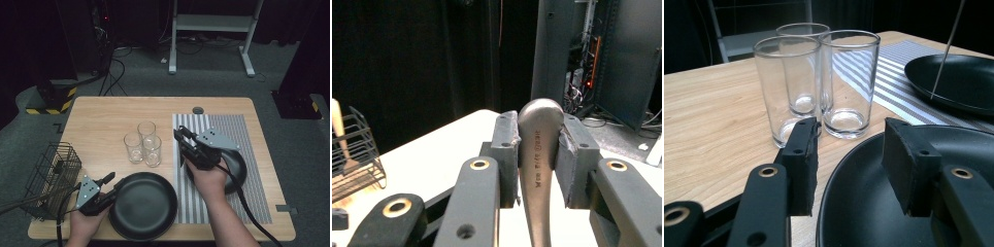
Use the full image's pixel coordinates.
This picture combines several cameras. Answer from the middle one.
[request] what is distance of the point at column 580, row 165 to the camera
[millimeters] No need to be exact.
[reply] 75 mm
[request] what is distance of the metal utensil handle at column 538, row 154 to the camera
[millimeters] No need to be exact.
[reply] 94 mm
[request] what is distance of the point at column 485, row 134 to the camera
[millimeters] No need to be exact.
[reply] 584 mm
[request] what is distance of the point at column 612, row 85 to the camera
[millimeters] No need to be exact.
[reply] 1713 mm
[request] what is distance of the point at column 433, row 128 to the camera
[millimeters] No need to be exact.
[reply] 1420 mm
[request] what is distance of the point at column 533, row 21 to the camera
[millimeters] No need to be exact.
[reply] 1286 mm
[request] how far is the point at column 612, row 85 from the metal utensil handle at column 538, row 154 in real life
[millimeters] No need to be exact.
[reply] 1884 mm
